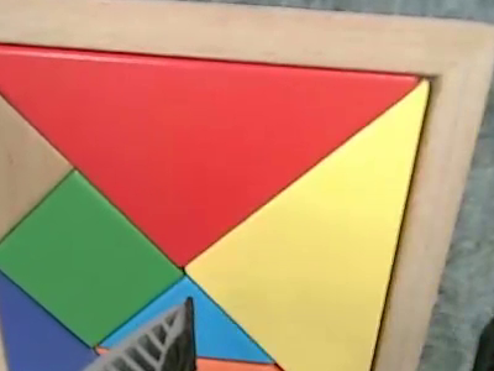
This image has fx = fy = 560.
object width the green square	1.4 inches
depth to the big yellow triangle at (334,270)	5.3 inches
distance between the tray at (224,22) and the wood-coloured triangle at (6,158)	2.3 inches
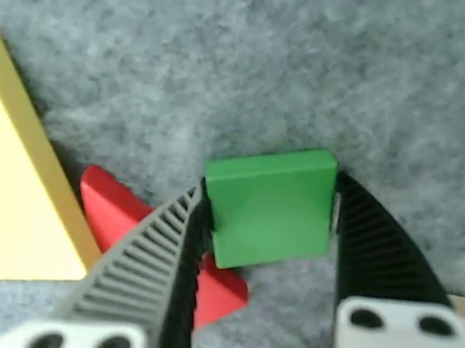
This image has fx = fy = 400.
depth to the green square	4.4 inches
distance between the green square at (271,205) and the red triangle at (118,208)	1.7 inches
